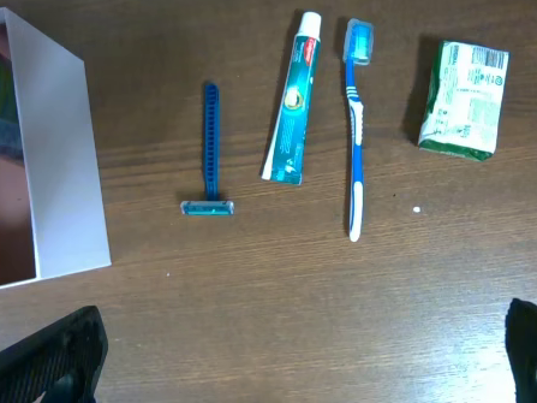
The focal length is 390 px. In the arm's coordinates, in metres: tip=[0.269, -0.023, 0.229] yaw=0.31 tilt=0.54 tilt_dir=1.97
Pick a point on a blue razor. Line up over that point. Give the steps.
Blue razor: pixel (213, 208)
Where the gripper would land: (306, 257)
Error right in the picture: about -0.078 m
Error up in the picture: about 0.040 m
Picture right, in the arm's axes = (cos(yaw), sin(yaw)) = (cos(0.31), sin(0.31)) = (0.952, 0.305)
Picture up, in the arm's axes = (-sin(yaw), cos(yaw)) = (-0.305, 0.952)
Move = error right * picture right + error up * picture up = -0.078 * (0.952, 0.305) + 0.040 * (-0.305, 0.952) = (-0.086, 0.014) m
New position = tip + move = (0.269, -0.023) + (-0.086, 0.014) = (0.183, -0.009) m
Distance to move = sqrt((-0.086)^2 + 0.014^2) = 0.087 m
Lined up before the move (within 0.02 m)? 0.087 >= 0.02, so no
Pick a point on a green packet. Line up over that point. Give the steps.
Green packet: pixel (458, 132)
Where the gripper would land: (306, 257)
Error right in the picture: about 0.118 m
Error up in the picture: about 0.100 m
Picture right, in the arm's axes = (cos(yaw), sin(yaw)) = (cos(0.31), sin(0.31)) = (0.952, 0.305)
Picture up, in the arm's axes = (-sin(yaw), cos(yaw)) = (-0.305, 0.952)
Move = error right * picture right + error up * picture up = 0.118 * (0.952, 0.305) + 0.100 * (-0.305, 0.952) = (0.082, 0.131) m
New position = tip + move = (0.269, -0.023) + (0.082, 0.131) = (0.351, 0.108) m
Distance to move = sqrt(0.082^2 + 0.131^2) = 0.155 m
Lined up before the move (within 0.02 m)? 0.155 >= 0.02, so no
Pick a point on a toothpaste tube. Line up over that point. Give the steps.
Toothpaste tube: pixel (282, 170)
Where the gripper would land: (306, 257)
Error right in the picture: about -0.020 m
Error up in the picture: about 0.073 m
Picture right, in the arm's axes = (cos(yaw), sin(yaw)) = (cos(0.31), sin(0.31)) = (0.952, 0.305)
Picture up, in the arm's axes = (-sin(yaw), cos(yaw)) = (-0.305, 0.952)
Move = error right * picture right + error up * picture up = -0.020 * (0.952, 0.305) + 0.073 * (-0.305, 0.952) = (-0.041, 0.063) m
New position = tip + move = (0.269, -0.023) + (-0.041, 0.063) = (0.228, 0.040) m
Distance to move = sqrt((-0.041)^2 + 0.063^2) = 0.075 m
Lined up before the move (within 0.02 m)? 0.075 >= 0.02, so no
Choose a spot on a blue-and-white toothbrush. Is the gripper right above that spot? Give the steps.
Blue-and-white toothbrush: pixel (359, 35)
Where the gripper would land: (306, 257)
Error right in the picture: about 0.045 m
Error up in the picture: about 0.189 m
Picture right, in the arm's axes = (cos(yaw), sin(yaw)) = (cos(0.31), sin(0.31)) = (0.952, 0.305)
Picture up, in the arm's axes = (-sin(yaw), cos(yaw)) = (-0.305, 0.952)
Move = error right * picture right + error up * picture up = 0.045 * (0.952, 0.305) + 0.189 * (-0.305, 0.952) = (-0.015, 0.194) m
New position = tip + move = (0.269, -0.023) + (-0.015, 0.194) = (0.254, 0.171) m
Distance to move = sqrt((-0.015)^2 + 0.194^2) = 0.195 m
Lined up (within 0.02 m)? 0.195 >= 0.02, so no
